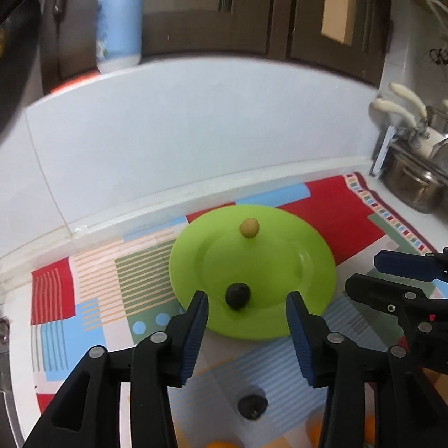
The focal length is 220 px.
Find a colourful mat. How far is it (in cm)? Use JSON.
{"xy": [342, 216], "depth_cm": 38.7}
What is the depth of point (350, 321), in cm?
24.2
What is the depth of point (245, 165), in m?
0.352
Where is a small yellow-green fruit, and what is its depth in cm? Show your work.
Pixel: (249, 228)
Opposite edges: (242, 235), (257, 220)
Size in the image = sqrt((257 - 242)^2 + (235 - 220)^2) = 21 px
Physical size ≈ 3.1 cm
Distance from the camera = focal length * physical size / size in the image = 220 * 3.1 / 21 = 32.5 cm
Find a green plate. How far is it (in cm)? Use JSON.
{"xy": [296, 281], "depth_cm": 27.6}
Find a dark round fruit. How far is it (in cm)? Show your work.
Pixel: (238, 295)
Opposite edges: (237, 282), (237, 310)
Size in the image = 310 - 282 = 28 px
Physical size ≈ 3.1 cm
Distance from the camera = focal length * physical size / size in the image = 220 * 3.1 / 28 = 24.4 cm
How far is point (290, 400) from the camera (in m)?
0.177
